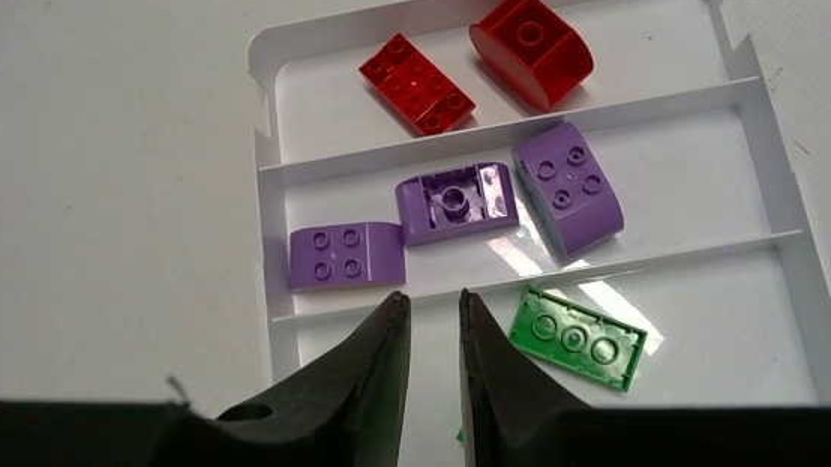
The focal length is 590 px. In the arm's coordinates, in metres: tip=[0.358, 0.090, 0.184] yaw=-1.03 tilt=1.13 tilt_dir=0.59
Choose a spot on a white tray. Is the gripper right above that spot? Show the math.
White tray: at (264, 143)
Where the gripper would land: (474, 348)
Error right in the picture ≈ -0.115 m
Error up in the picture ≈ 0.108 m
Picture right, in the arm's axes = (cos(yaw), sin(yaw)) = (cos(-1.03), sin(-1.03)) = (0.515, -0.857)
Picture up, in the arm's axes = (-sin(yaw), cos(yaw)) = (0.857, 0.515)
Move = error right × picture right + error up × picture up = -0.115 × (0.515, -0.857) + 0.108 × (0.857, 0.515) = (0.033, 0.154) m
Goal = tip + move = (0.358, 0.090) + (0.033, 0.154) = (0.391, 0.244) m
Distance to move = √(0.033² + 0.154²) = 0.157 m
Lined up (within 0.02 m)? 0.157 ≥ 0.02, so no
